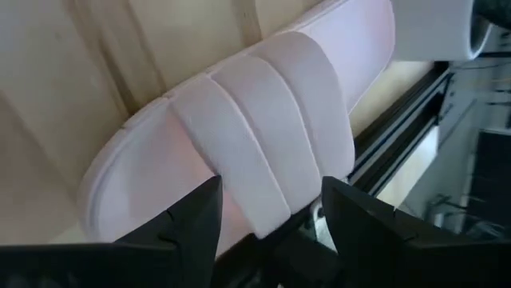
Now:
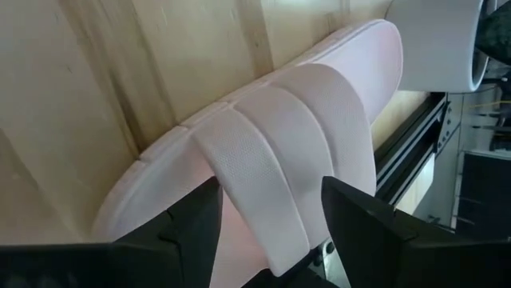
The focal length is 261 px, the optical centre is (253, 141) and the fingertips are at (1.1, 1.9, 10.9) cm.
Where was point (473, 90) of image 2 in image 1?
[473, 58]
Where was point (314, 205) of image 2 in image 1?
[292, 175]
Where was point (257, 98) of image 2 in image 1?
[235, 68]
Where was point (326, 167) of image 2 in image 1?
[301, 139]
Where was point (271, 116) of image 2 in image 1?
[247, 87]
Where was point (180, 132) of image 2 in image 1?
[161, 102]
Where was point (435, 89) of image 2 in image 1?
[433, 58]
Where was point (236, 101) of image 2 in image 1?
[214, 71]
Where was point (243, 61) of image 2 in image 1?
[230, 30]
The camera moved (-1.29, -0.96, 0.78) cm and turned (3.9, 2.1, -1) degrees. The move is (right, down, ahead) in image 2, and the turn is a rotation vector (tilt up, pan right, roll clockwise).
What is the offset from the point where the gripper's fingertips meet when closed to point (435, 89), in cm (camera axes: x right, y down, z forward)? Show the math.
Match in image 1: (433, 58)
Lens distortion: small
With the camera's turn undone = (433, 58) rotated by (-3.9, -2.1, 1) degrees = (417, 82)
Disparity in x = 417 - 435 = -18 px
Pixels from centre = 417 - 253 = 164 px
Depth = (focal length * move right - pixels from centre * move ahead) / disparity = (261 * (-1.29) - 164 * 0.78) / (-18) = (-336.69 - 127.92) / (-18) = -464.61 / (-18) = 25.8 cm
Right of the camera ~ 18.2 cm
Down from the camera ~ -5.3 cm
From the fingertips = (right, down, depth) - fingertips = (18.2, -5.3, 25.8) - (1.1, 1.9, 10.9) = (17.1, -7.2, 14.9) cm
Between the fingers? no
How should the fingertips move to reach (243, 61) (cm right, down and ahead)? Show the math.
Match in image 1: (230, 30)
Lens distortion: small
With the camera's turn undone = (230, 30) rotated by (-3.9, -2.1, 1) degrees = (223, 50)
Disparity in x = 223 - 243 = -20 px
Pixels from centre = 223 - 253 = -30 px
Depth = (focal length * move right - pixels from centre * move ahead) / disparity = (261 * (-1.29) - (-30) * 0.78) / (-20) = (-336.69 - (-23.4)) / (-20) = -313.29 / (-20) = 15.7 cm
Right of the camera = (x - centre x) * depth / focal length = (243 - 253) * 15.7 / 261 = -0.6 cm
Down from the camera = (y - centre y) * depth / focal length = (61 - 141) * 15.7 / 261 = -4.8 cm
From the fingertips = (right, down, depth) - fingertips = (-0.6, -4.8, 15.7) - (1.1, 1.9, 10.9) = (-1.7, -6.7, 4.8) cm
Between the fingers? no
